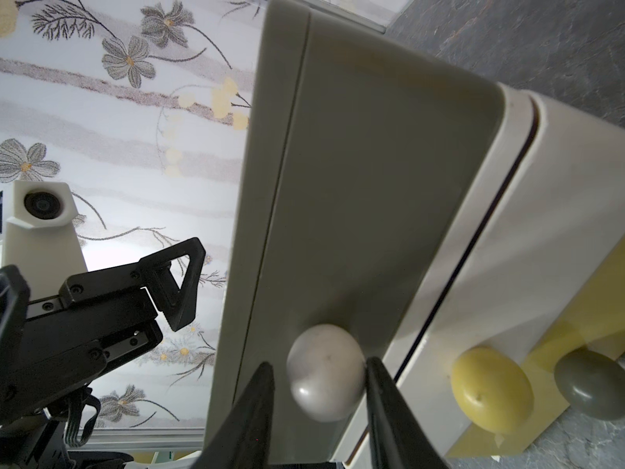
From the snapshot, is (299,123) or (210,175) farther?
(210,175)

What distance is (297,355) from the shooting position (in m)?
0.09

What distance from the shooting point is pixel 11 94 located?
50.8 centimetres

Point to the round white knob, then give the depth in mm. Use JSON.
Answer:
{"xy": [325, 378], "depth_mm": 82}

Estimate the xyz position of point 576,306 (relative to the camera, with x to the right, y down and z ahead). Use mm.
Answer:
(119, 30, 119)

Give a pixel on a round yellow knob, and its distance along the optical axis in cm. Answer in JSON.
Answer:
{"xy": [491, 391], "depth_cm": 10.8}

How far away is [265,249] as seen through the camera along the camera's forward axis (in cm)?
8.2

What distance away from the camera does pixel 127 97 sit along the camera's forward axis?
549 millimetres

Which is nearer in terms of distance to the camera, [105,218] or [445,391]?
[445,391]

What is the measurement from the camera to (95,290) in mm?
191

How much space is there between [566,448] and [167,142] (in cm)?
70.5

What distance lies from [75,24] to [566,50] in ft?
2.54

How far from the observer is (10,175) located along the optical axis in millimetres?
529

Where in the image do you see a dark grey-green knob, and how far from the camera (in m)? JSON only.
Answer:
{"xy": [594, 383], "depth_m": 0.126}

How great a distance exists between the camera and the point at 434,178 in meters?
0.08

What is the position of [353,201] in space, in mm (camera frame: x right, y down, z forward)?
(13, -10, 79)

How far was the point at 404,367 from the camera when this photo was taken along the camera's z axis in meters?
0.11

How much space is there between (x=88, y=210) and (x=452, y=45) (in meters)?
0.72

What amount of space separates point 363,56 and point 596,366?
172mm
